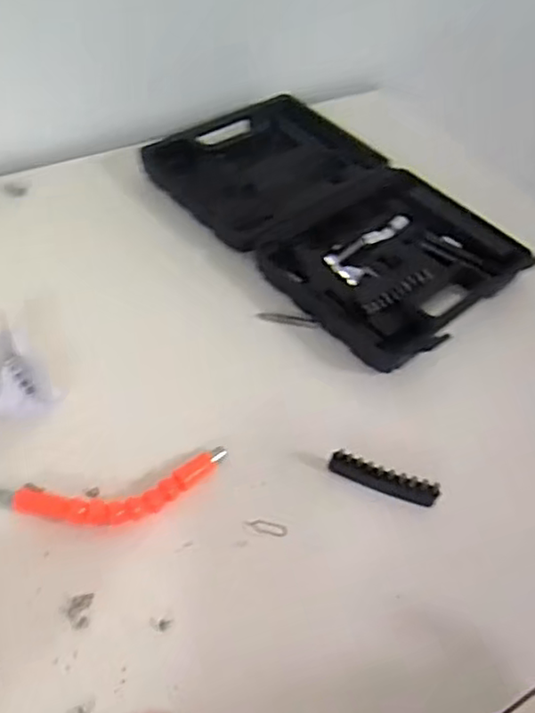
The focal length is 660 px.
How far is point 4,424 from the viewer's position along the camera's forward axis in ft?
1.517

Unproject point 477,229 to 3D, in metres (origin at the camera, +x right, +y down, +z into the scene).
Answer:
(0.193, -0.117, 0.604)

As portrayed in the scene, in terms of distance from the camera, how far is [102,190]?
62.2cm

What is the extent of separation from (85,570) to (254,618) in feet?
0.353

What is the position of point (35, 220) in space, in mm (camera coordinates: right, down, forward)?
(-217, -127, 601)

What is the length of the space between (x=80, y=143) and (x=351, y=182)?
620 mm

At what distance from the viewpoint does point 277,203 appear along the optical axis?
0.619 m

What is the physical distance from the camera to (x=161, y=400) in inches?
19.40

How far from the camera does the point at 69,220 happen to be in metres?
0.605

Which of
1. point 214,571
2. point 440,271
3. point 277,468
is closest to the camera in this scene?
point 214,571

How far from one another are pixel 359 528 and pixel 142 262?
29.7cm

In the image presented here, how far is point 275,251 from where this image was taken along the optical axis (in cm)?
56.6

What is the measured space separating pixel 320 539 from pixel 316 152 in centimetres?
39.7

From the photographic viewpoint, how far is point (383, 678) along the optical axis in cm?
39.1

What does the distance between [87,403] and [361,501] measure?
0.688 feet

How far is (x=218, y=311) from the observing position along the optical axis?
54.9cm

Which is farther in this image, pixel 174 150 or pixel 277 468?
pixel 174 150

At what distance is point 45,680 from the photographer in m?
0.371

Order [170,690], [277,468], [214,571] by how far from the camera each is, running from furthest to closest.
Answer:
[277,468], [214,571], [170,690]

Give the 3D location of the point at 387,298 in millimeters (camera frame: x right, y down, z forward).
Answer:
(102, -50, 560)

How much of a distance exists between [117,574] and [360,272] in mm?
323

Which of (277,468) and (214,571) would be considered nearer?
(214,571)

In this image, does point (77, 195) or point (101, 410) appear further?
point (77, 195)
